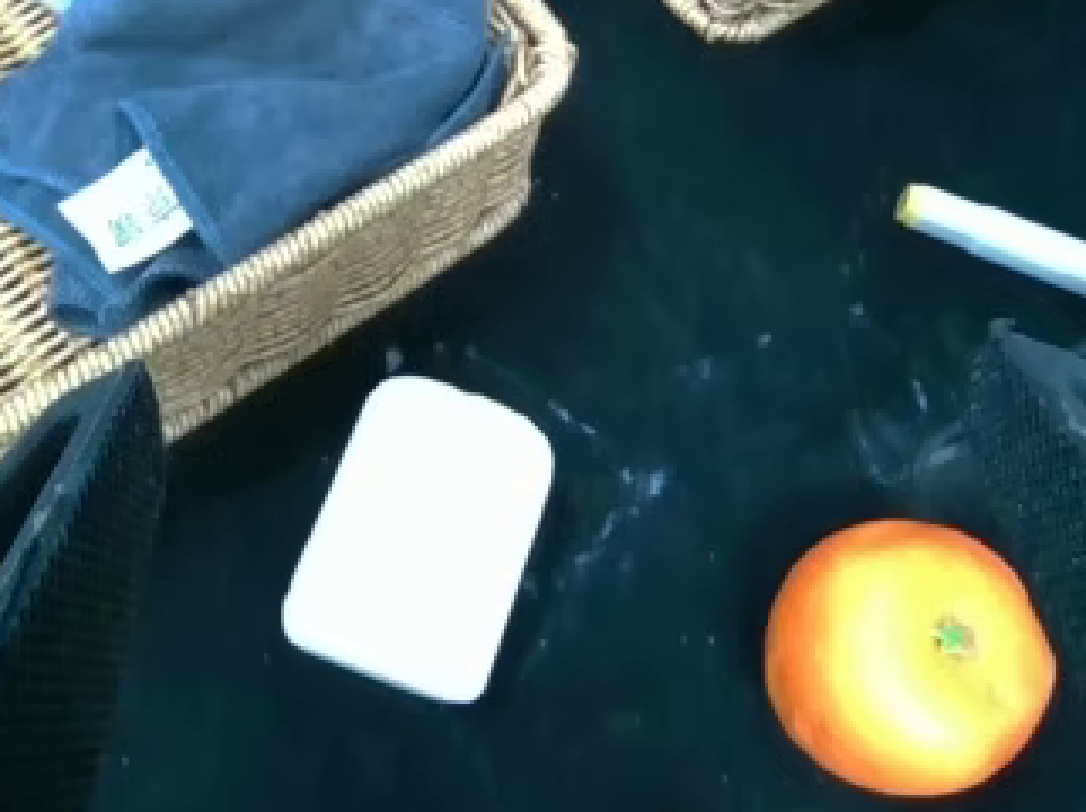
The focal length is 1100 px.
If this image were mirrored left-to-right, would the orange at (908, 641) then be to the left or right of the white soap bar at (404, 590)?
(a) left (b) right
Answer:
(a)
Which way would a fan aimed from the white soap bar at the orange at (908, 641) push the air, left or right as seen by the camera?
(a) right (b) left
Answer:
(a)
